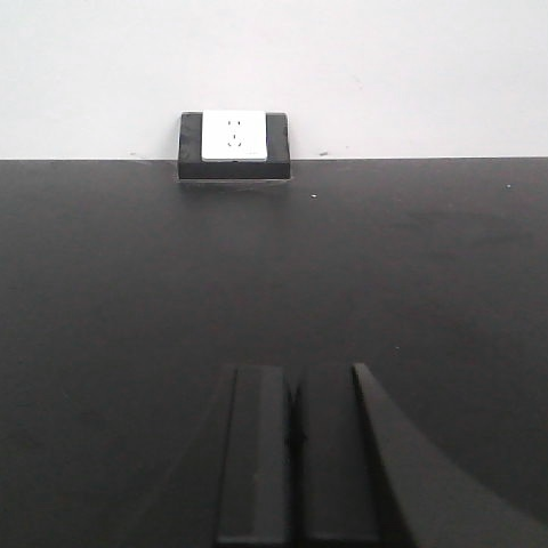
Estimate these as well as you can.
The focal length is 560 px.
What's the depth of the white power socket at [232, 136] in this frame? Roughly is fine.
~29 in.
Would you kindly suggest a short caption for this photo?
Power socket on a black tabletop
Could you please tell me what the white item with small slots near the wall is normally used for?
Plugging in electrical devices
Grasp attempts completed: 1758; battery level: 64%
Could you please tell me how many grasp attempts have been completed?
1758 grasp attempts have been completed.
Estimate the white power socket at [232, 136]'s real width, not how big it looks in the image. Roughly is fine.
~3 in.
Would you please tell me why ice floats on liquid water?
Ice floats because it is less dense than liquid water.
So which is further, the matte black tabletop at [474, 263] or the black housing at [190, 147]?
The black housing.
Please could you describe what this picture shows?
A gripper's dark fingers point across a mostly bare black surface towards a white power socket in a black housing, with a white wall behind.
